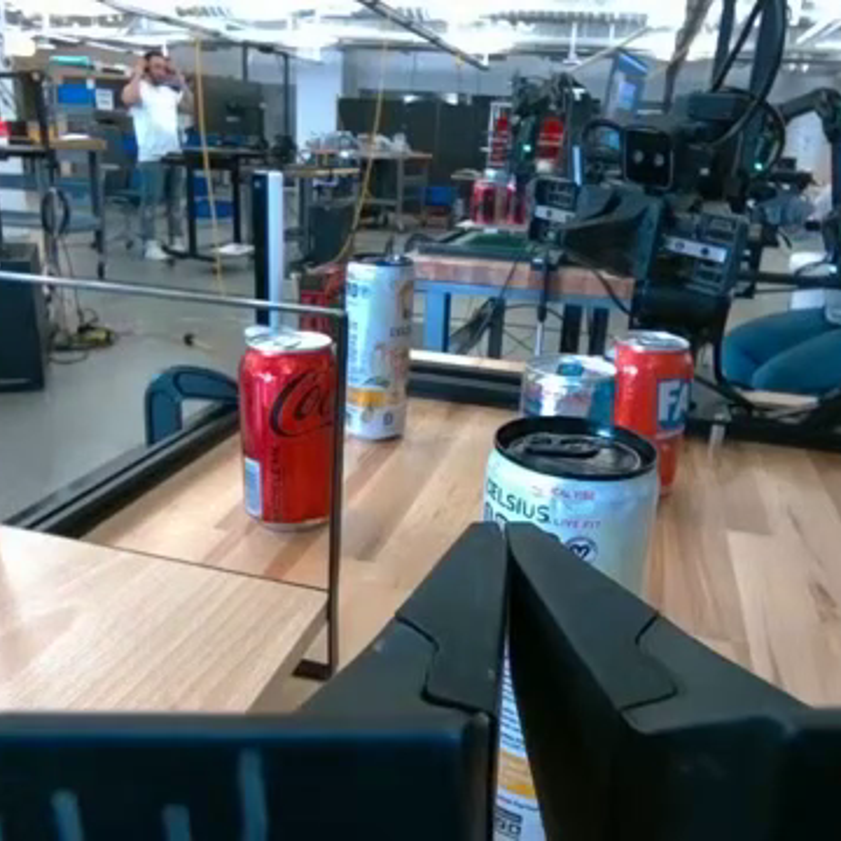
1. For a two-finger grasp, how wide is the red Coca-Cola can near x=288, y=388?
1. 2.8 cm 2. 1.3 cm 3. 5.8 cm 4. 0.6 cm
3
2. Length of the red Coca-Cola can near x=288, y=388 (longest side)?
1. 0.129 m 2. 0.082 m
1
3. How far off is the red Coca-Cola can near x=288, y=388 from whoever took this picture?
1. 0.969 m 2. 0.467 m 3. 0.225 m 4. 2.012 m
2
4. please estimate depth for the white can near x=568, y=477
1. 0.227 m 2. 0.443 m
1
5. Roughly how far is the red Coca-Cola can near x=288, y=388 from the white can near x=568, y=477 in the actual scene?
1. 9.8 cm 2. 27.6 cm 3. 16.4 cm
2
